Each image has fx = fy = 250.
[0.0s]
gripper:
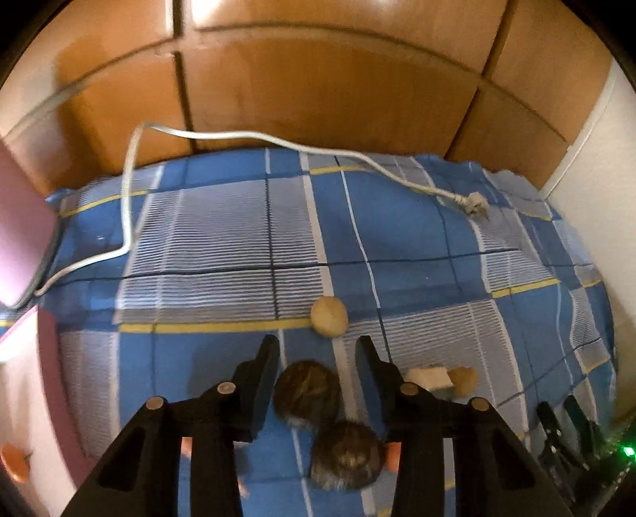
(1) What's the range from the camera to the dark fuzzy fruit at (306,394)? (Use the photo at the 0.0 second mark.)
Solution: Approx. 13.1 cm.
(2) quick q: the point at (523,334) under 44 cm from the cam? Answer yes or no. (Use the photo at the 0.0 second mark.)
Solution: Yes.
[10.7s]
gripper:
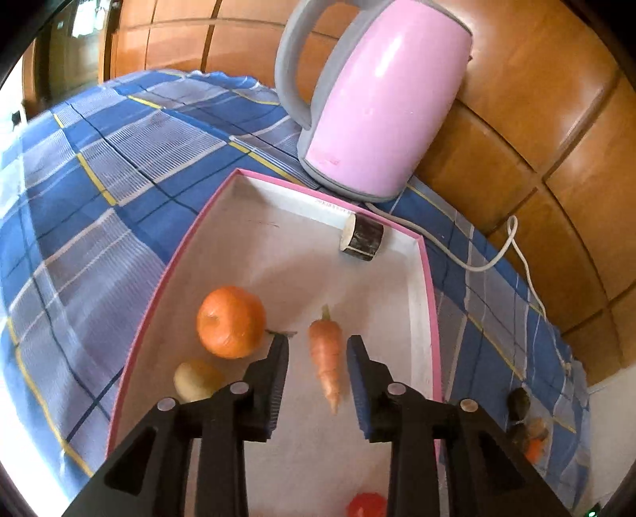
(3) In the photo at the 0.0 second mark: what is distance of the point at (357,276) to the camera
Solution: Approx. 19.8 cm.
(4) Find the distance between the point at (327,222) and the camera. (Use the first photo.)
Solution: Approx. 22.0 cm.
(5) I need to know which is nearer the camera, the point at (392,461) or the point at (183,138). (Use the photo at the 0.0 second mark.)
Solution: The point at (392,461).
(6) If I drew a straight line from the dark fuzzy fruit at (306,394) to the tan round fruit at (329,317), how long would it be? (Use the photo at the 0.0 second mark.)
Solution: Approx. 5.3 cm.
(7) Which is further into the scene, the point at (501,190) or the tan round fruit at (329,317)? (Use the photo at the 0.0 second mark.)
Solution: The point at (501,190).
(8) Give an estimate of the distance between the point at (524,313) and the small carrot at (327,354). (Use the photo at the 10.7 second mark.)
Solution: Approx. 38.8 cm.
